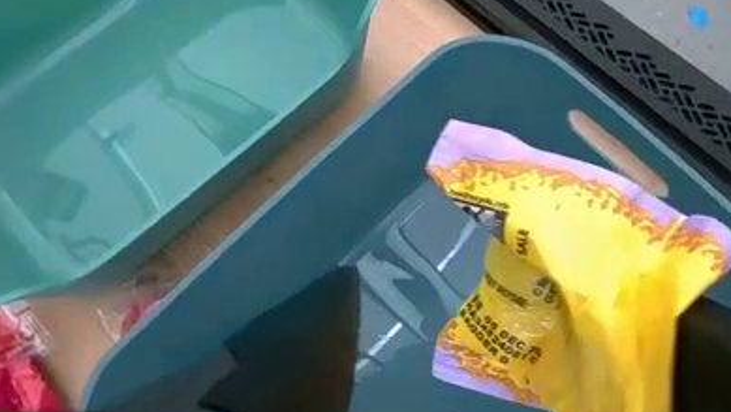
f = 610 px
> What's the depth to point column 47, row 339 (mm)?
274 mm
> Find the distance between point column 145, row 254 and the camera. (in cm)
26.4 cm
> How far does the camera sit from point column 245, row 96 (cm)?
29.9 cm
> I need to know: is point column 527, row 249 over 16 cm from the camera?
no
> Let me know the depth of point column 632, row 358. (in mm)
81 mm
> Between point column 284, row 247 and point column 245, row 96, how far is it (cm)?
10.0 cm
